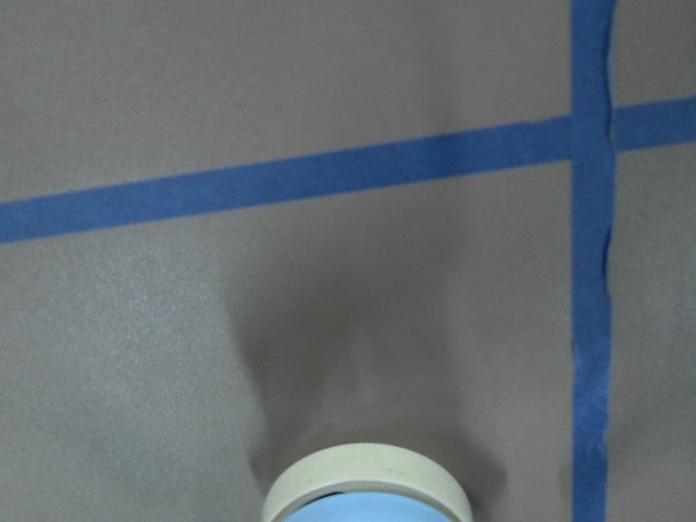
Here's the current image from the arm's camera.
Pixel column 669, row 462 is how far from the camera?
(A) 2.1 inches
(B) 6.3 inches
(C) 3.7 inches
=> (B) 6.3 inches
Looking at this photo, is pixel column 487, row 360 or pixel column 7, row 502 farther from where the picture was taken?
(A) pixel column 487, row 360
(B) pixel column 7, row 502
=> (B) pixel column 7, row 502
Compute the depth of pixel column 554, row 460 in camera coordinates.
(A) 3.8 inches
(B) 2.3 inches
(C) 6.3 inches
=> (C) 6.3 inches
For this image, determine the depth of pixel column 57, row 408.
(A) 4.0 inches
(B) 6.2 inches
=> (B) 6.2 inches
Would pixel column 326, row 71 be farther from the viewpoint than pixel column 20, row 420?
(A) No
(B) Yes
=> (A) No
